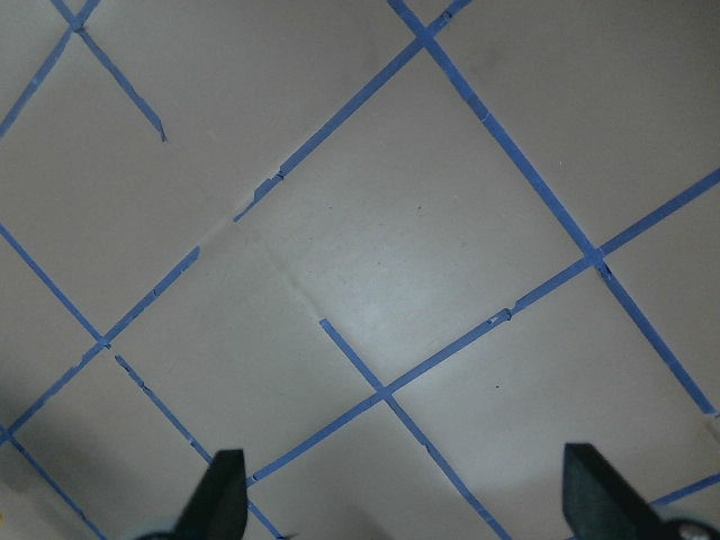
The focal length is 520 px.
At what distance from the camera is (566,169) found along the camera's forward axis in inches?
17.54

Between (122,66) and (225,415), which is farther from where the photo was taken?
(225,415)

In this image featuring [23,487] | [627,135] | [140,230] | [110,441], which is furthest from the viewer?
[23,487]

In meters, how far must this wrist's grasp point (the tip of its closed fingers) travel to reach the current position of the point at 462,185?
0.346

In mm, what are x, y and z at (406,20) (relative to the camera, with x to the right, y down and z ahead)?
(37, -210, 439)

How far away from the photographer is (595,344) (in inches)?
19.08

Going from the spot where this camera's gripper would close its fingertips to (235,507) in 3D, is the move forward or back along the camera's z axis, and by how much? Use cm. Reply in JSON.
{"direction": "back", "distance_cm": 2.6}

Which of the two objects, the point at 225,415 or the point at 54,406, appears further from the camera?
the point at 54,406

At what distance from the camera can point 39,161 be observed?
0.564 metres

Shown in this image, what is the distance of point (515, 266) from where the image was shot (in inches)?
18.88

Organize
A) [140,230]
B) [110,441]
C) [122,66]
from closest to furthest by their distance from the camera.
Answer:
[122,66] → [140,230] → [110,441]

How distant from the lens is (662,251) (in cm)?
44.7

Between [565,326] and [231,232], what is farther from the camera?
[231,232]

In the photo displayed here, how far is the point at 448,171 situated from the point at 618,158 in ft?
0.459

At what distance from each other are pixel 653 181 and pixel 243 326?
0.415 meters

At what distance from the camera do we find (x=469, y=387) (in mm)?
527

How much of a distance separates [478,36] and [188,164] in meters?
0.299

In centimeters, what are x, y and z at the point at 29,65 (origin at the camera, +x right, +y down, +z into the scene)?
(-34.1, -21.0, 53.3)

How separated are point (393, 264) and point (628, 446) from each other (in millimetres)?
288

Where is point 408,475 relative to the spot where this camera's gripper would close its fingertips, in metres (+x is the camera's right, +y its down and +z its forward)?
(0.039, 0.168, 0.415)

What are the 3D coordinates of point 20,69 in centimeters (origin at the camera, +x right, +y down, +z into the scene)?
(-35.3, -20.8, 53.6)

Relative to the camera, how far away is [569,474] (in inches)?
5.53

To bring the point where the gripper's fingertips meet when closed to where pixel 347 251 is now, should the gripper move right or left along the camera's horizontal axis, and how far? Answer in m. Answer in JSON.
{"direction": "left", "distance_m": 0.027}

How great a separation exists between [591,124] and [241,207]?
32.9cm

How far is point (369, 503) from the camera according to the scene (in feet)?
1.961

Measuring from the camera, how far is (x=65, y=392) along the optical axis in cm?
65.6

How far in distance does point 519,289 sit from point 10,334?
0.609 metres
